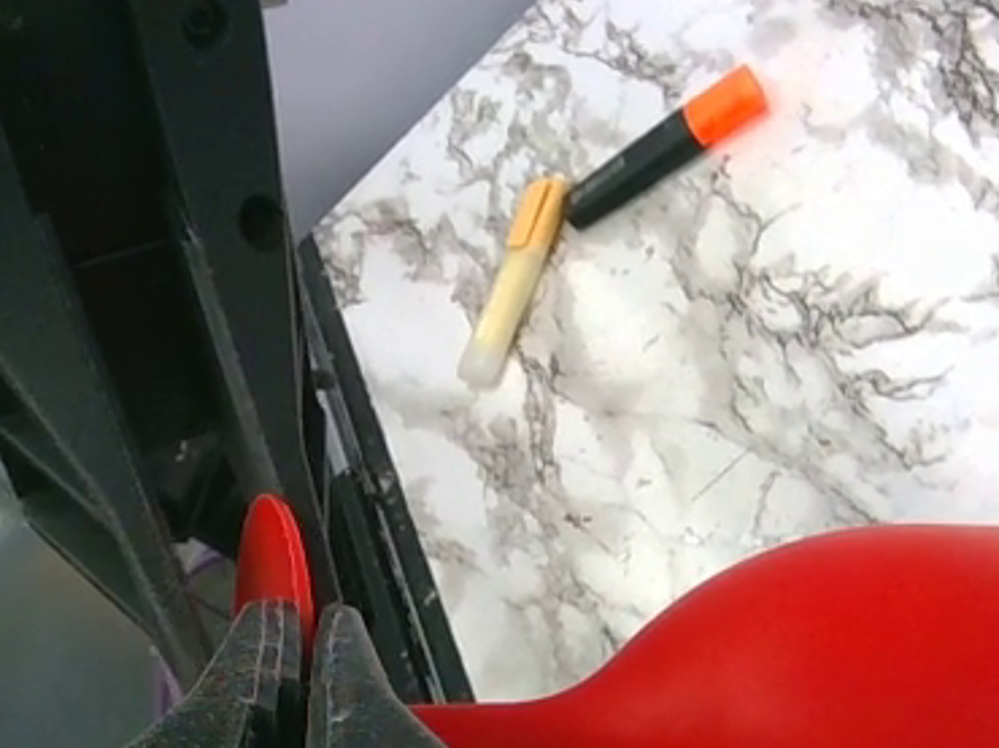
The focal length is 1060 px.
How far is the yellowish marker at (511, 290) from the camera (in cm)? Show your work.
True size ~ 11.6 cm
Edges: (475, 387), (553, 179)
Apparent size = sqrt((553 - 475)**2 + (387 - 179)**2) = 222 px
Depth = focal length * true size / apparent size = 1060 * 11.6 / 222 = 55.4 cm
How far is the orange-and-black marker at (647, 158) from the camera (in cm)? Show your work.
True size ~ 10.4 cm
Edges: (567, 212), (758, 84)
Apparent size = sqrt((758 - 567)**2 + (212 - 84)**2) = 230 px
Depth = focal length * true size / apparent size = 1060 * 10.4 / 230 = 47.9 cm
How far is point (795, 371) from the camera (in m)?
0.41
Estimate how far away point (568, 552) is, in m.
0.45
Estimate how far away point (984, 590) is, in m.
0.17
